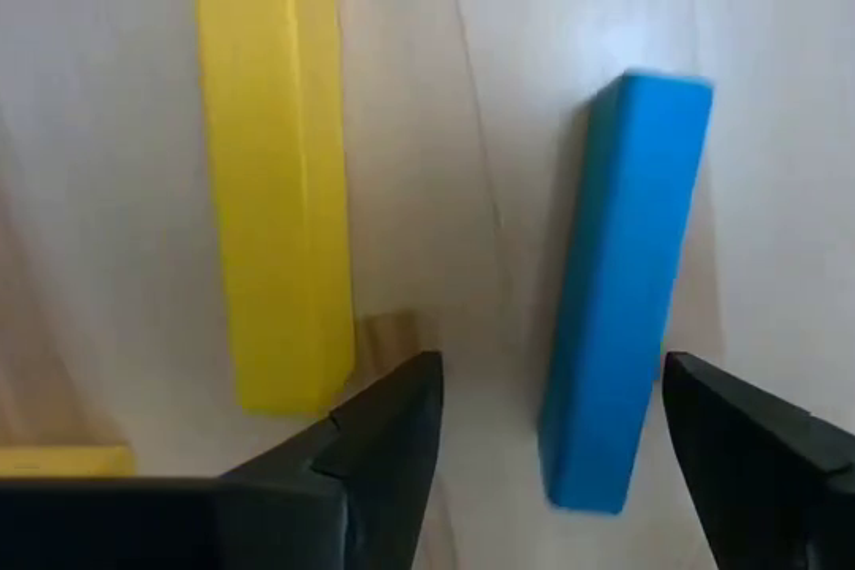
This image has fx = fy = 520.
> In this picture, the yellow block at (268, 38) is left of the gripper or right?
Left, I think.
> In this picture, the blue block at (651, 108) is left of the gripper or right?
Right, I think.
